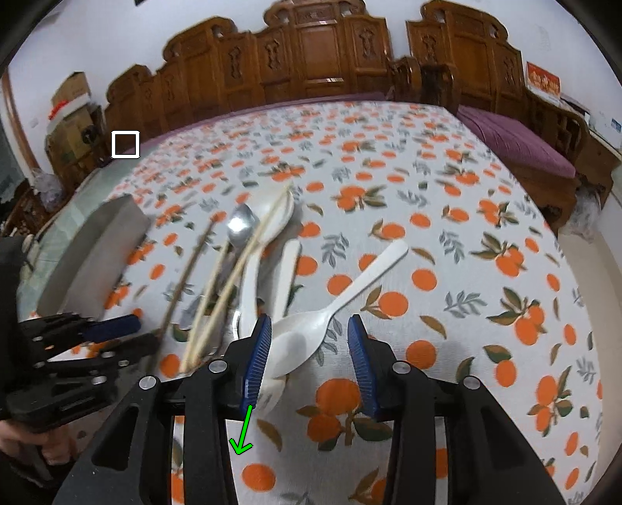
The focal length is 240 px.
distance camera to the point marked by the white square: 132.2 cm.
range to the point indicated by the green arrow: 10.7 cm.
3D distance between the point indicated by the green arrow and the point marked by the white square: 209.8 cm.
